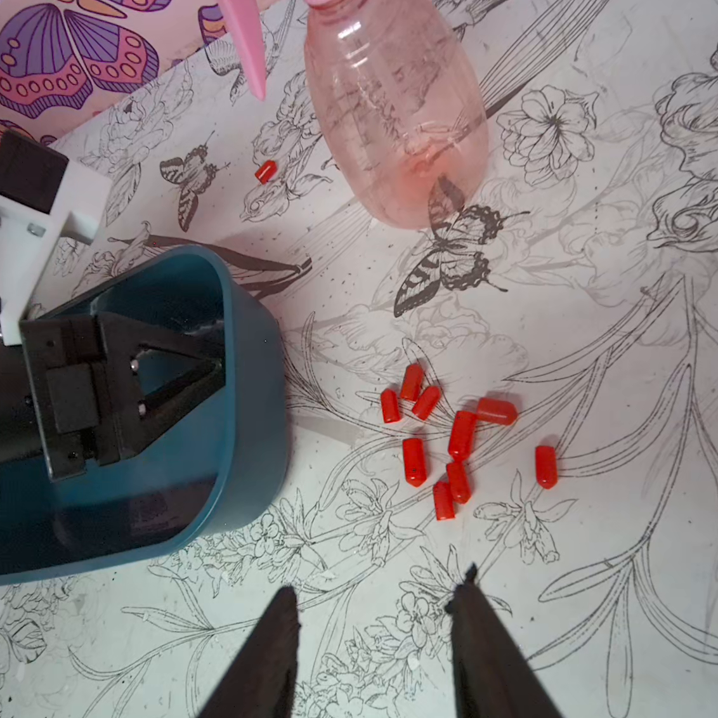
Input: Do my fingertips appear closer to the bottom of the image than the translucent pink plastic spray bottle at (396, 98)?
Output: Yes
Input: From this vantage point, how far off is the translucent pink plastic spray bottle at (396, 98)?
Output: ~19.4 centimeters
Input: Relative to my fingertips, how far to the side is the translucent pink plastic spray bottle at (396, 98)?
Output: Right by 0.8 centimeters
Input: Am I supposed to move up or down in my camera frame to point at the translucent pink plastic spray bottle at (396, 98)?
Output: Up
